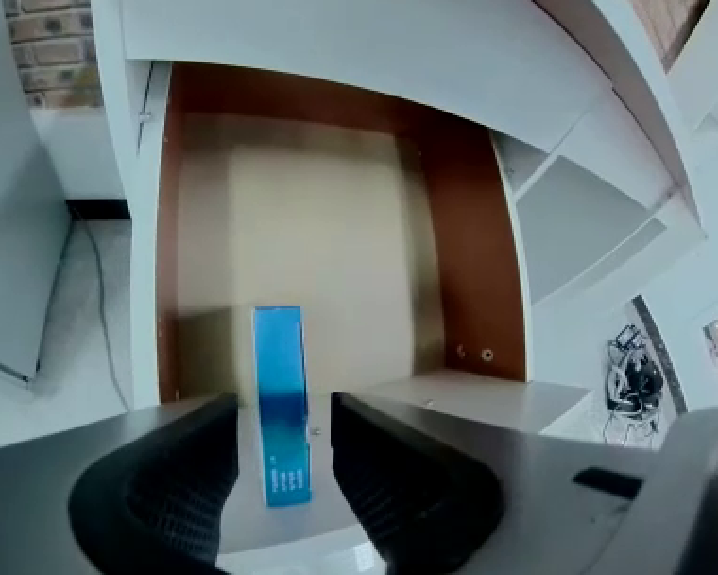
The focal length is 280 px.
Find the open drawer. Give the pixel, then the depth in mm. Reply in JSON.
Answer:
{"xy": [314, 222], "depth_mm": 285}

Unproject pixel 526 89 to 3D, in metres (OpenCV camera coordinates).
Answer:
(0.102, -0.108, 0.138)

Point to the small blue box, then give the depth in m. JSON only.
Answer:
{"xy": [278, 356], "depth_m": 0.118}

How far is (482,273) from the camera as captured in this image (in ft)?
0.99

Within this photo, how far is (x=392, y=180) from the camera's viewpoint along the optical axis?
1.094 feet

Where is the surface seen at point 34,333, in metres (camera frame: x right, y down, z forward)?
(-0.722, 0.133, 0.392)

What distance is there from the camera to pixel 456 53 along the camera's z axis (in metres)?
0.11

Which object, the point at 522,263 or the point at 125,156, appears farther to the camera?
the point at 522,263

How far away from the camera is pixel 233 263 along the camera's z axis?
9.63 inches

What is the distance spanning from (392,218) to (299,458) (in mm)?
268

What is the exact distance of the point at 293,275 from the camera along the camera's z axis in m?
0.27

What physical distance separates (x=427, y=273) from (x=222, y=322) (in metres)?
0.24

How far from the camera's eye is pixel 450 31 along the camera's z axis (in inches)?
4.02

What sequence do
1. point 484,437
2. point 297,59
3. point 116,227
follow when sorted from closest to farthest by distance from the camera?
point 484,437, point 297,59, point 116,227

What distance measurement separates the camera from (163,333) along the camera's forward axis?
147 mm

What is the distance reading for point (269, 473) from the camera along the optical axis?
4.69 inches

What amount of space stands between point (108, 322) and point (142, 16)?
0.79 m

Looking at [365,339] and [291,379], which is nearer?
[291,379]

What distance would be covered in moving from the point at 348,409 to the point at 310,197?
9.49 inches
